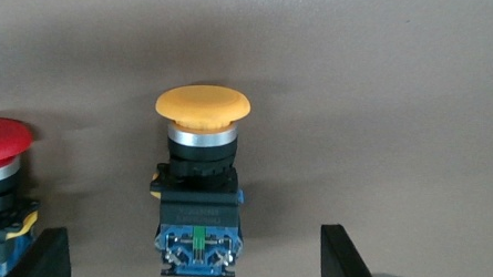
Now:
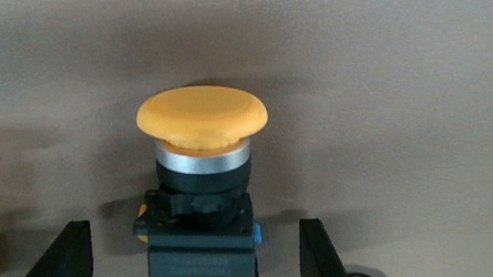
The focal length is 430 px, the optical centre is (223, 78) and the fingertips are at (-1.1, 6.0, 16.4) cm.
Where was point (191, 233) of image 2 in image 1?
[192, 191]
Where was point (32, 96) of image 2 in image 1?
[73, 90]
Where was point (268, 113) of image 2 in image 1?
[251, 105]
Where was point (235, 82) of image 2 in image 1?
[228, 83]
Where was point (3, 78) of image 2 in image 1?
[51, 75]
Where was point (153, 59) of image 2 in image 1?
[166, 64]
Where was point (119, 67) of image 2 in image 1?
[140, 69]
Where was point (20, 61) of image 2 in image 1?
[64, 62]
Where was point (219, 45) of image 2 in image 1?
[217, 55]
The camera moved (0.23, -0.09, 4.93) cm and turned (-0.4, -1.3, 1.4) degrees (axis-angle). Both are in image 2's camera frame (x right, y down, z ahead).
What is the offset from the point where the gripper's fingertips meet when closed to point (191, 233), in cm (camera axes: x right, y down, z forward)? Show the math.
In image 1: (192, 191)
Lens distortion: small
With the camera's turn undone = (192, 191) rotated by (0.4, 1.3, -1.4) degrees = (205, 188)
Parallax in y = 188 - 233 = -45 px
Pixels from centre = 188 - 78 = 110 px
Depth = (focal length × move down - pixels from centre × move ahead) / parallax = (430 × (-0.09) - 110 × 4.93) / (-45) = (-38.7 - 542.3) / (-45) = -581 / (-45) = 12.9 cm
Right of the camera = (x - centre x) × depth / focal length = (191 - 223) × 12.9 / 430 = -1.0 cm
Down from the camera = (y - centre y) × depth / focal length = (233 - 78) × 12.9 / 430 = 4.7 cm
Offset = (right, down, depth) - fingertips = (-1.0, 4.7, 12.9) - (-1.1, 6.0, 16.4) = (0.1, -1.3, -3.5) cm
Between the fingers? maybe
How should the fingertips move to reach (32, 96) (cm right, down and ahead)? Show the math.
In image 1: (73, 90)
Lens distortion: small
With the camera's turn undone = (73, 90) rotated by (0.4, 1.3, -1.4) degrees = (84, 90)
Parallax in x = 84 - 32 = 52 px
Pixels from centre = 84 - 223 = -139 px
Depth = (focal length × move right - pixels from centre × move ahead) / parallax = (430 × 0.23 - (-139) × 4.93) / 52 = (98.9 - (-685.27)) / 52 = 784.17 / 52 = 15.1 cm
Right of the camera = (x - centre x) × depth / focal length = (32 - 223) × 15.1 / 430 = -6.7 cm
Down from the camera = (y - centre y) × depth / focal length = (96 - 78) × 15.1 / 430 = 0.6 cm
Offset = (right, down, depth) - fingertips = (-6.7, 0.6, 15.1) - (-1.1, 6.0, 16.4) = (-5.6, -5.4, -1.3) cm
Between the fingers? no
